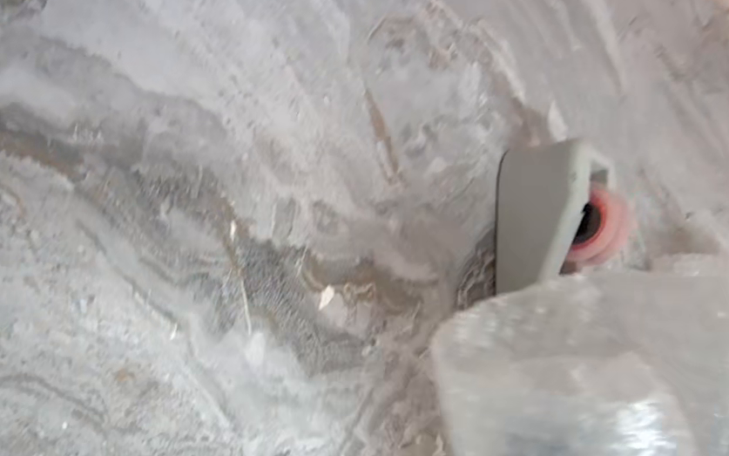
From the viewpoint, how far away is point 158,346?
0.229 m

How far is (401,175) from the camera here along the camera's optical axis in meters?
0.348

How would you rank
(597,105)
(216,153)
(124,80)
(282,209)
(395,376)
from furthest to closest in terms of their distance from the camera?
(597,105), (395,376), (282,209), (216,153), (124,80)

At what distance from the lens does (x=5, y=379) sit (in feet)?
0.611

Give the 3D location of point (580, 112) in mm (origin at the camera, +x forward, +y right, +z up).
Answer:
(495, 154, 75)

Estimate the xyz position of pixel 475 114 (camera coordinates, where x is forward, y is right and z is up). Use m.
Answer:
(0.403, 0.065, 0.062)

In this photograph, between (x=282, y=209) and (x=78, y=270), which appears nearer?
(x=78, y=270)

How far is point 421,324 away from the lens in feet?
1.123

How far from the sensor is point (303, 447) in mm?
273

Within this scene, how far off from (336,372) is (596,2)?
1.227ft

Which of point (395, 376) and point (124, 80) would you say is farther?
point (395, 376)

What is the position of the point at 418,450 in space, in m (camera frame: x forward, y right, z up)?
(0.328, 0.029, -0.119)

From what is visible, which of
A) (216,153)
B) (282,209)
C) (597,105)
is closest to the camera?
(216,153)

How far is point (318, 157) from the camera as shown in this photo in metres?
0.306

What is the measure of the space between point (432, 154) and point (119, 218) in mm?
198

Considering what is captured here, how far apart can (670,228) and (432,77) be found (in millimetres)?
322

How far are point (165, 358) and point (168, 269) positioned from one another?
35 mm

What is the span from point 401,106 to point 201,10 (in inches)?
5.00

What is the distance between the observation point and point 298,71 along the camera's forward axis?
0.999 feet

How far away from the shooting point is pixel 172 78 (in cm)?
25.4

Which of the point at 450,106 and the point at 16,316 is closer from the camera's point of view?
the point at 16,316

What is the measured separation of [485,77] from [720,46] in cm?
40.9

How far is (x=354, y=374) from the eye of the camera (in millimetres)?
302
